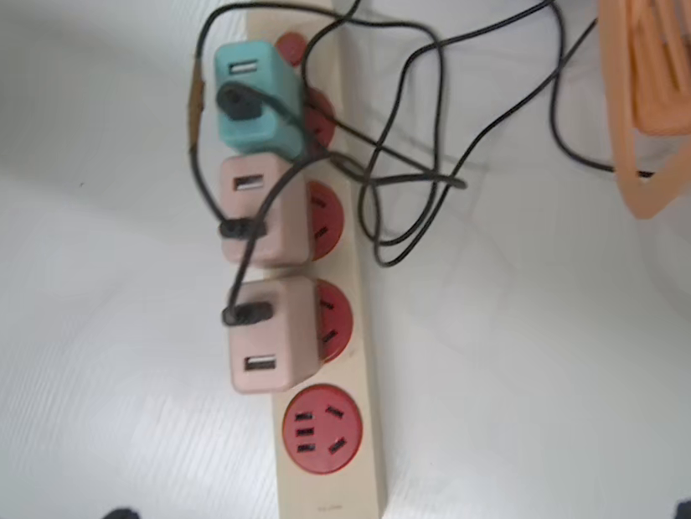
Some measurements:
the spot at (294, 114) observed depth (cm): 24.3
the spot at (196, 193) depth value (cm): 31.4
the spot at (500, 329) camera depth (cm): 28.4
range to the spot at (517, 376) (cm): 28.1
real distance the spot at (294, 114) to the spot at (611, 344) (cm): 18.7
